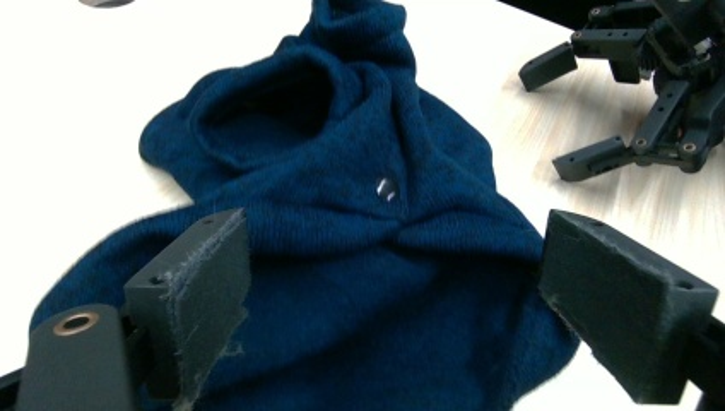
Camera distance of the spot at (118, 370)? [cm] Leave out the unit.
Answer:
5.1
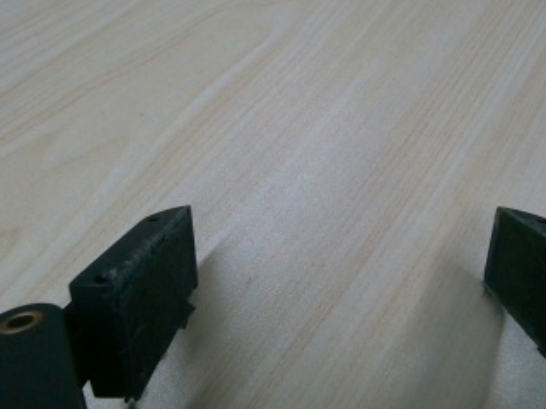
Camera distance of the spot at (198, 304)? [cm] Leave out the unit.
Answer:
10.3
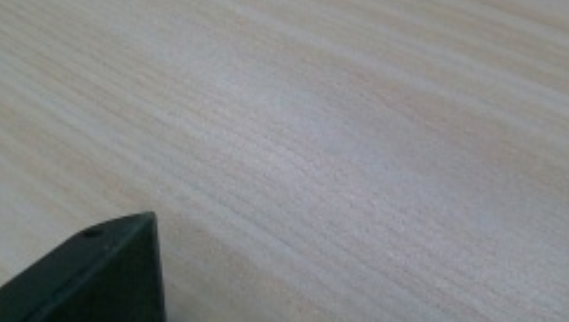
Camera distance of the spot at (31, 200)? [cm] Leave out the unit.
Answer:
12.1
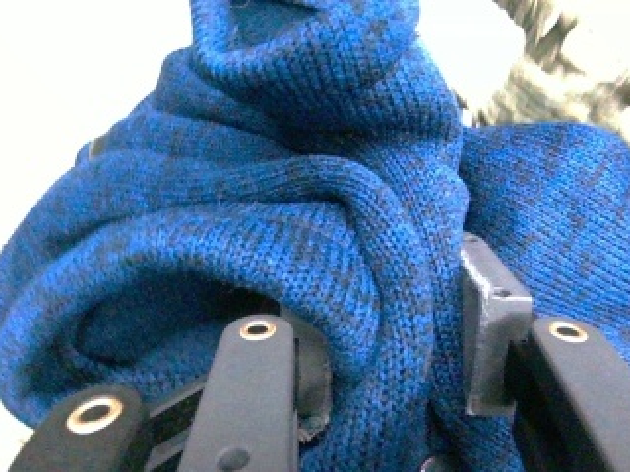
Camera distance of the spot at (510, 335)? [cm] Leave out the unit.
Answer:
7.7
